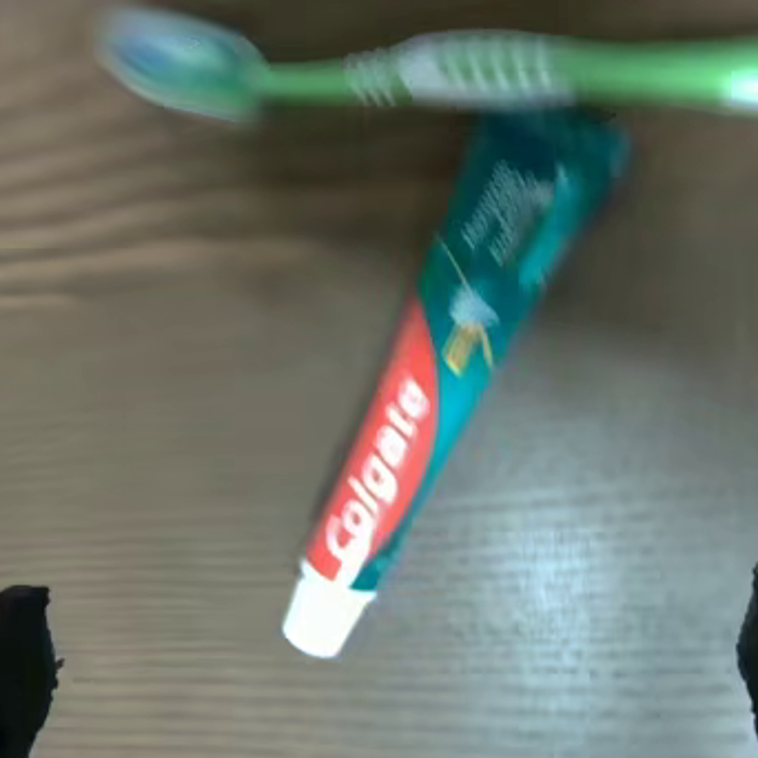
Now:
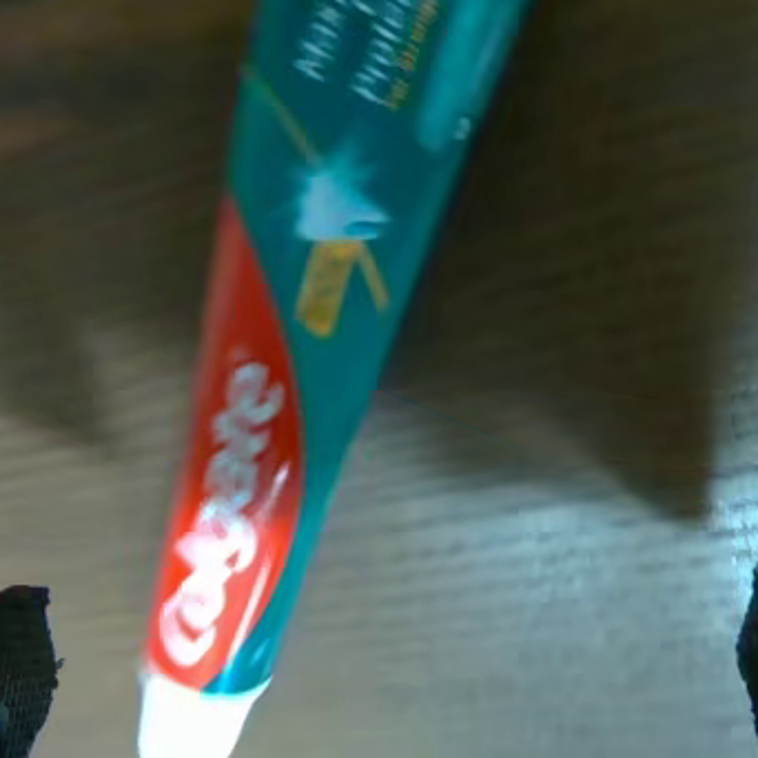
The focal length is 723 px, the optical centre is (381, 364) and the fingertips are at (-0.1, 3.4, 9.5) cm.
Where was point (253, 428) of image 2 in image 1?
[408, 419]
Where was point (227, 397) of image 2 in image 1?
[397, 396]
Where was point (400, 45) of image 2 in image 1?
[513, 236]
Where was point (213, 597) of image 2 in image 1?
[363, 517]
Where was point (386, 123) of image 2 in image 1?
[502, 278]
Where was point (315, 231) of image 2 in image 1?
[460, 318]
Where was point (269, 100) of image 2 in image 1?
[446, 251]
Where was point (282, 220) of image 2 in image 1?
[444, 316]
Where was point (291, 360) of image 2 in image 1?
[436, 386]
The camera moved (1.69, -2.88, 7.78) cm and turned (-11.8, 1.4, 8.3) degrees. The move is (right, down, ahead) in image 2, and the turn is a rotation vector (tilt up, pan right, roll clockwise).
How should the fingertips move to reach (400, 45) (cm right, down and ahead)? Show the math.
Same point in image 1: (513, 236)
Lens distortion: small
With the camera's turn undone = (513, 236) rotated by (11.8, -1.4, -8.3) degrees = (470, 58)
Shift in x = 470 − 400 = 70 px
Pixels from centre = 470 − 381 = 89 px
Depth = (focal length × move right − pixels from centre × move ahead) / shift = (723 × 1.69 − 89 × 7.78) / 70 = (1221.87 − 692.42) / 70 = 529.45 / 70 = 7.6 cm
Right of the camera = (x − centre x) × depth / focal length = (400 − 381) × 7.6 / 723 = 0.2 cm
Down from the camera = (y − centre y) × depth / focal length = (45 − 364) × 7.6 / 723 = -3.4 cm
From the fingertips = (right, down, depth) − fingertips = (0.2, -3.4, 7.6) − (-0.1, 3.4, 9.5) = (0.3, -6.8, -1.9) cm
Between the fingers? no
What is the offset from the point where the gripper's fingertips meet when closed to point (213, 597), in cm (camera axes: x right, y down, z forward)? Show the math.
Same point in image 1: (363, 517)
Lens distortion: small
With the camera's turn undone = (363, 517) rotated by (11.8, -1.4, -8.3) degrees = (357, 369)
Shift in y = 369 − 597 = -228 px
Pixels from centre = 369 − 364 = 5 px
Depth = (focal length × move down − pixels from centre × move ahead) / shift = (723 × (-2.88) − 5 × 7.78) / (-228) = (-2082.24 − 38.9) / (-228) = -2121.14 / (-228) = 9.3 cm
Right of the camera = (x − centre x) × depth / focal length = (213 − 381) × 9.3 / 723 = -2.2 cm
Down from the camera = (y − centre y) × depth / focal length = (597 − 364) × 9.3 / 723 = 3.0 cm
From the fingertips = (right, down, depth) − fingertips = (-2.2, 3.0, 9.3) − (-0.1, 3.4, 9.5) = (-2.1, -0.4, -0.2) cm
Between the fingers? maybe
